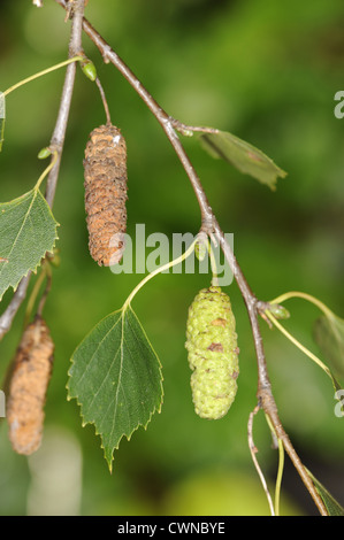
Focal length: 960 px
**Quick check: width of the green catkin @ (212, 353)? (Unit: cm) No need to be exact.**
~1 centimetre

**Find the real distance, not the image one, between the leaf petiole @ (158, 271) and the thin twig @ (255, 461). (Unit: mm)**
~41 millimetres

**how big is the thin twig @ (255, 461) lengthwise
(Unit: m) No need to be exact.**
~0.02 metres

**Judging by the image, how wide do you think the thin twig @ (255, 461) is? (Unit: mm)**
~1 millimetre

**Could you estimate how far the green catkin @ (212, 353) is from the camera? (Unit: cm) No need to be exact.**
~18 centimetres

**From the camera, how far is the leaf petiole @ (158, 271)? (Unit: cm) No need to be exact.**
~18 centimetres

